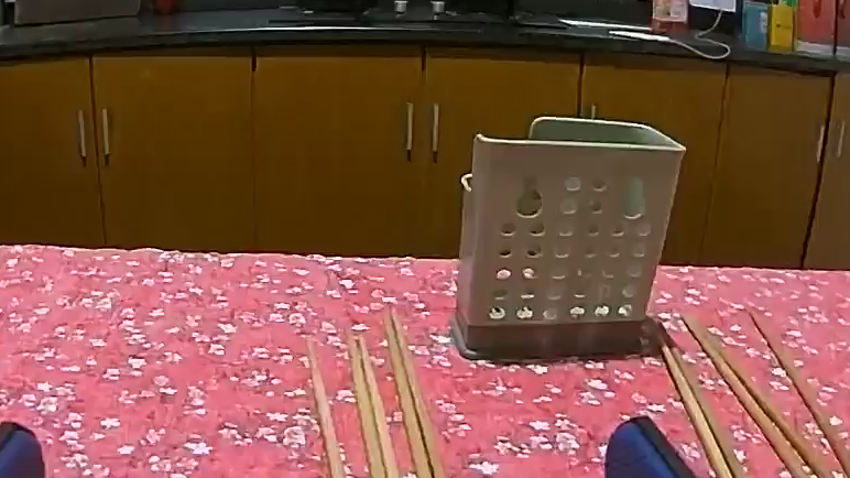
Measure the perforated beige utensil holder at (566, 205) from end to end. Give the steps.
True size ~ 15.8 cm
Edges: (561, 357), (576, 119)
Apparent size = sqrt((576 - 561)**2 + (357 - 119)**2) = 238 px
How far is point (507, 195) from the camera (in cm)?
38.3
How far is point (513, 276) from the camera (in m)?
0.407
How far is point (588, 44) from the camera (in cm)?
145.9
